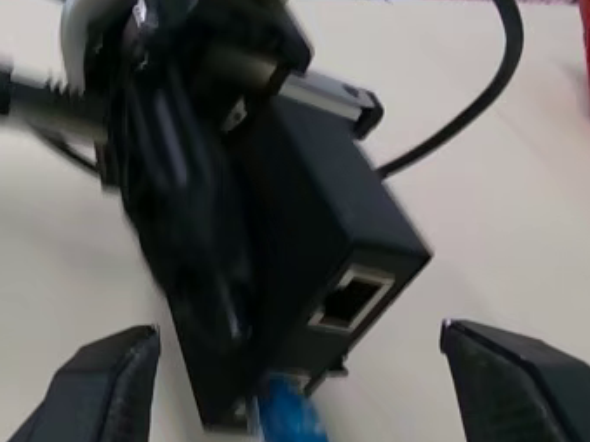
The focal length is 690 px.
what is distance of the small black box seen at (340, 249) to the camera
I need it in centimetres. Maybe 12.3 cm.
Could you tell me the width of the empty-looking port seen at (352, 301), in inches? That'd be about 0.6 in.
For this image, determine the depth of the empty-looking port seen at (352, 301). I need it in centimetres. The camera is 13.1 cm from the empty-looking port seen at (352, 301).
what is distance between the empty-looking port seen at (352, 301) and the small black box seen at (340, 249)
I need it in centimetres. Best guess: 1.3 cm.
